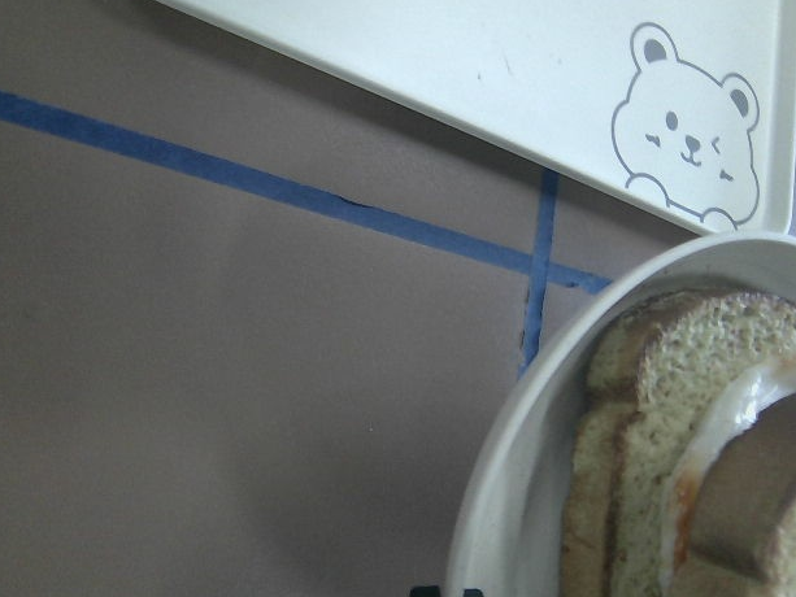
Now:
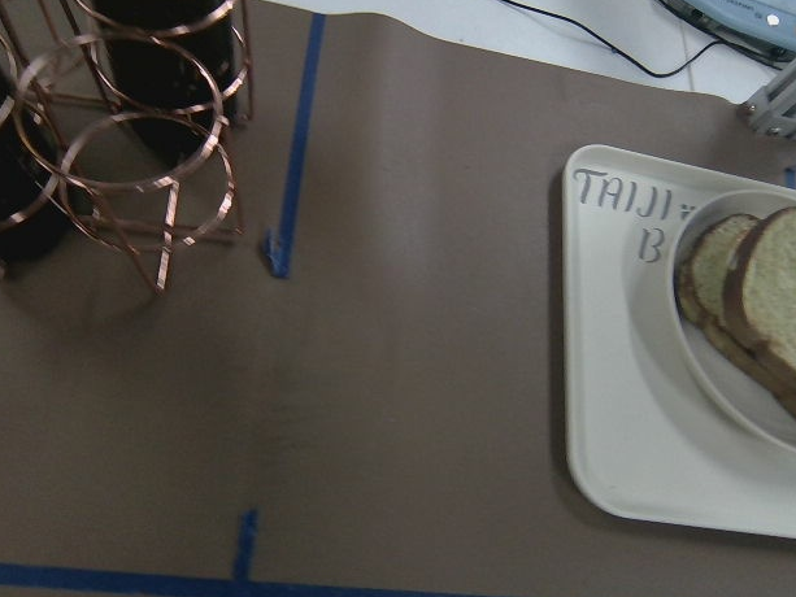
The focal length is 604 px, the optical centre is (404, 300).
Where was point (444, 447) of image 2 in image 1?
out of view
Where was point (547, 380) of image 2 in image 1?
out of view
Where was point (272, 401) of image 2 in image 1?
out of view
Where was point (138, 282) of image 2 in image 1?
out of view
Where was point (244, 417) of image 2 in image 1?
out of view
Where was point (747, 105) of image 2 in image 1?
out of view
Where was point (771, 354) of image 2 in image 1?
out of view
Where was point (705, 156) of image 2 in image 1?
out of view
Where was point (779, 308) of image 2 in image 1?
out of view
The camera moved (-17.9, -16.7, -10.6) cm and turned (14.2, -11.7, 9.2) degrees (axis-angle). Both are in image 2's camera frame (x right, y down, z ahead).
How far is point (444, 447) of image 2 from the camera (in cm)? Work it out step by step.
Match in image 1: out of view, so can't triangulate
Depth by eye ≈ 36.2 cm
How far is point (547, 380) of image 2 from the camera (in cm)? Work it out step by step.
Match in image 1: out of view, so can't triangulate
Depth by eye ≈ 39.1 cm
